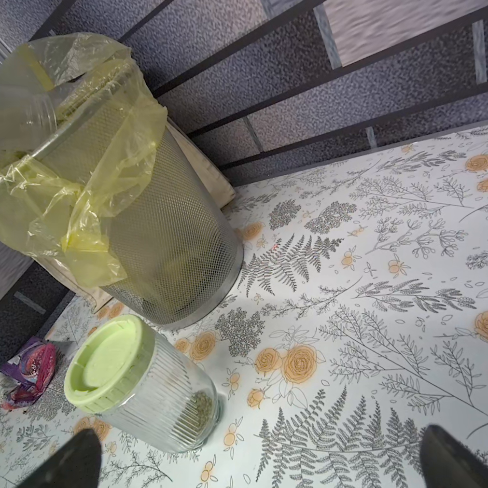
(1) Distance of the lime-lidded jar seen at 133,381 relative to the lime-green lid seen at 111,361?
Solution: Somewhere around 3.4 cm.
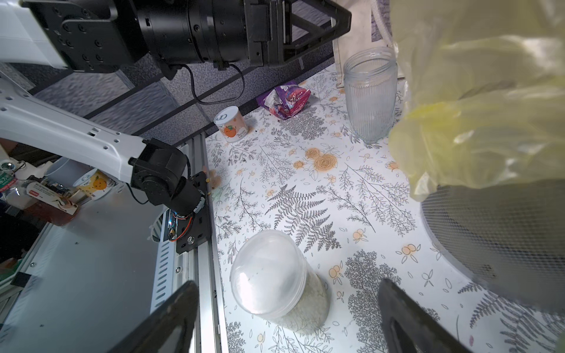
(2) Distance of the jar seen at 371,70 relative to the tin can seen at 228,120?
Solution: Somewhere around 35.1 cm.
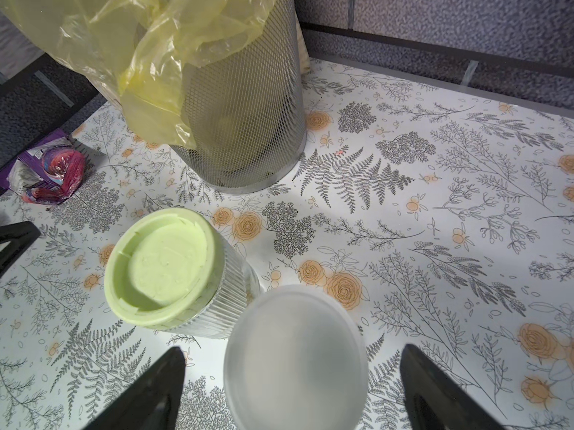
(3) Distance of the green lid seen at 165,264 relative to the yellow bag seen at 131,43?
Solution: Somewhere around 13.3 cm.
